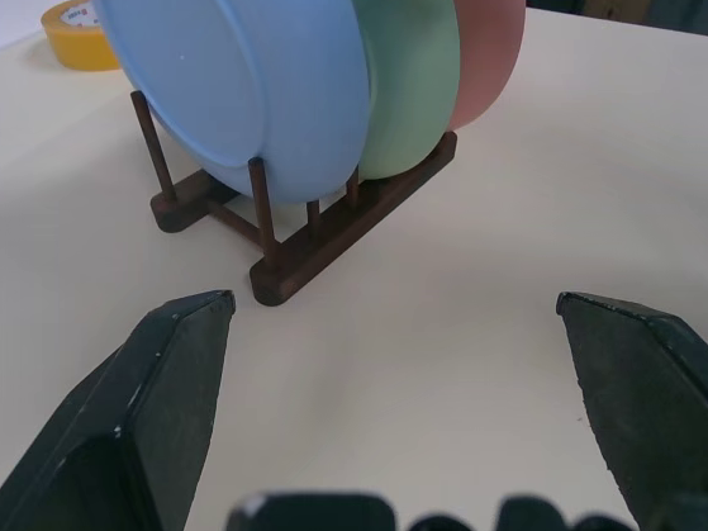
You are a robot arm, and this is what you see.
Q: The yellow tape roll at <80, 32> or the pink plate at <488, 34>, which one's closer? Reply in plain English.
A: The pink plate is closest.
Q: How far is the green plate at <409, 58> from where the picture was taken? Roughly is fine. Reply in plain English.
A: It's about 240 mm away.
Q: Need the farther of the wooden dish rack at <333, 233> and point <298, 146> from the camera. Reply in plain English.
A: The wooden dish rack at <333, 233>, by depth.
